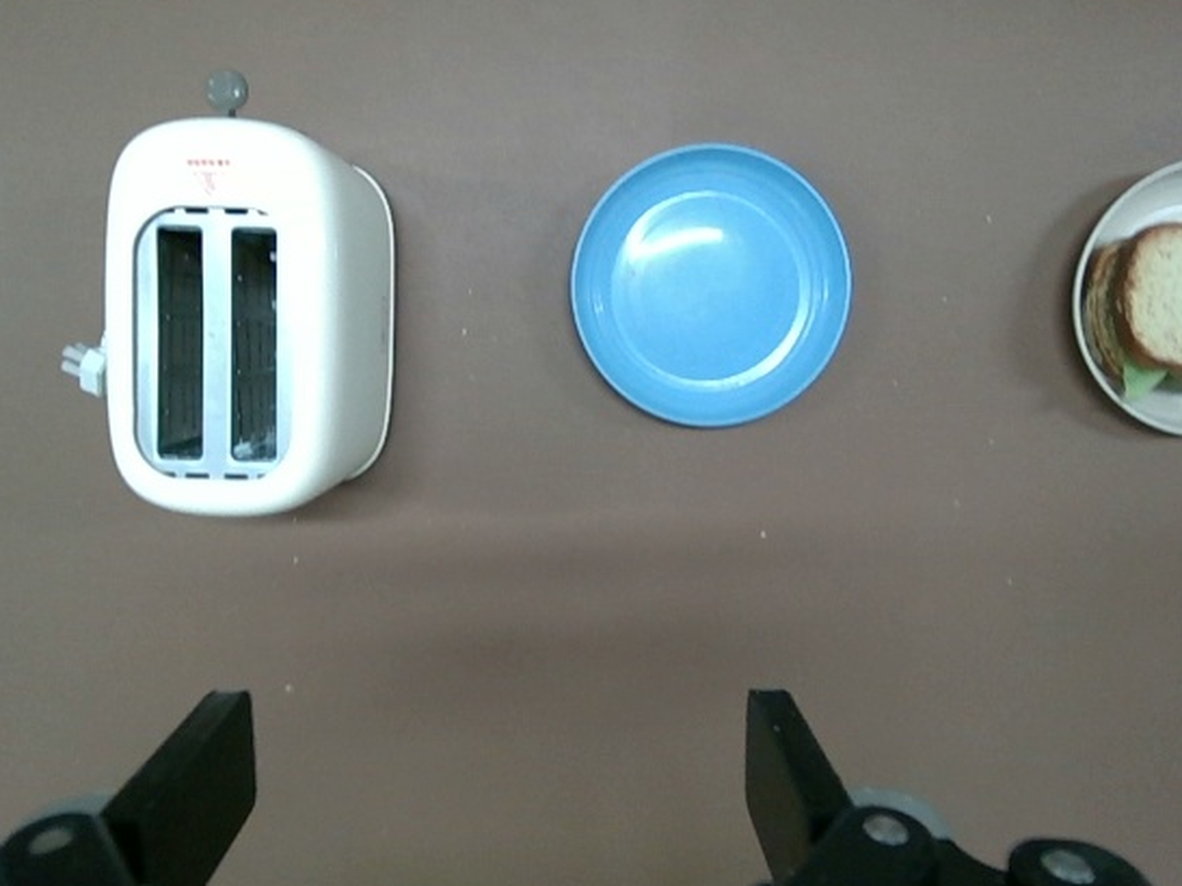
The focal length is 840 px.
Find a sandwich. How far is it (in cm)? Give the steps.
Position in the image: (1161, 294)
Endpoints: (1154, 225), (1180, 383)
Size in pixels = √((1180 - 1154)² + (383 - 225)²) = 160 px
Physical size ≈ 11.1 cm
Distance = focal length × physical size / size in pixels = 840 × 11.1 / 160 = 58.3 cm
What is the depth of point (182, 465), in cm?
45.9
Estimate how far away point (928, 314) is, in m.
0.617
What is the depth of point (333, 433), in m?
0.476
